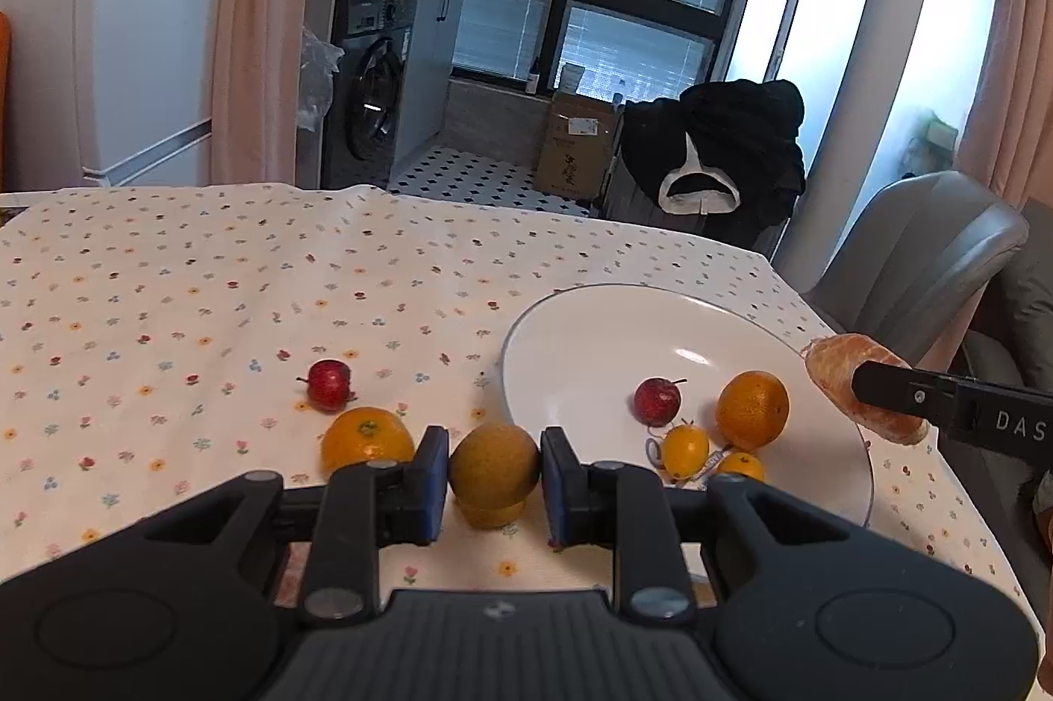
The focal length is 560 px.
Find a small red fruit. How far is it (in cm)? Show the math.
Position in the image: (330, 383)
Edges: (324, 359), (328, 413)
Size in pixels = √((328 - 324)² + (413 - 359)²) = 54 px
True size ≈ 2.6 cm
Depth = focal length × true size / size in pixels = 560 × 2.6 / 54 = 27.0 cm
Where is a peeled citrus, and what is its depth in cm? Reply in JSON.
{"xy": [836, 378], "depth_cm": 22.0}
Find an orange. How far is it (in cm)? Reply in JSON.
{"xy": [367, 439], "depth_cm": 21.1}
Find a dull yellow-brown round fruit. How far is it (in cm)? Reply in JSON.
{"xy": [494, 465], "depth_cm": 13.4}
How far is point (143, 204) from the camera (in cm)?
38.4
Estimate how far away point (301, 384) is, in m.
0.269
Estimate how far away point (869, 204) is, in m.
1.051
